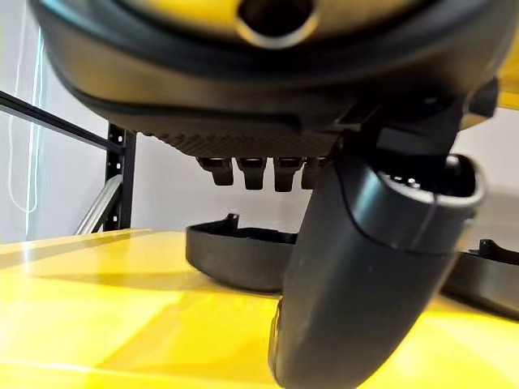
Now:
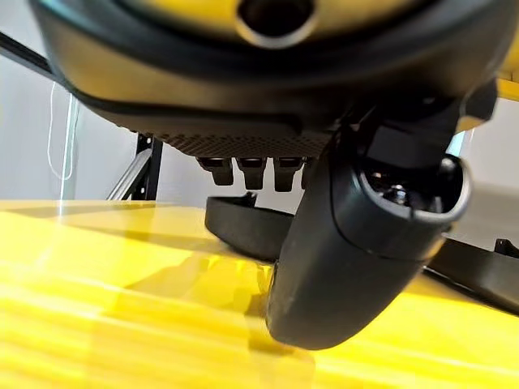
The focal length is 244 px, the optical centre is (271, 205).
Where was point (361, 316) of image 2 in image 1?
on the gripper
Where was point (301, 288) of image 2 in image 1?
on the gripper
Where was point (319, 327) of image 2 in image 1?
on the gripper
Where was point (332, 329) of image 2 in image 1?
on the gripper
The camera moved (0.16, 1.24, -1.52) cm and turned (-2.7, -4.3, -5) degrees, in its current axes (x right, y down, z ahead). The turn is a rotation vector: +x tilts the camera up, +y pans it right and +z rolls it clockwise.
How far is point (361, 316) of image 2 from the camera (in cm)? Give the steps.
In image 1: it moves with the camera, so can't triangulate
Estimated depth ≈ 6.3 cm
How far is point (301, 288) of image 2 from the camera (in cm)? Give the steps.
In image 1: it moves with the camera, so can't triangulate
Estimated depth ≈ 6.3 cm
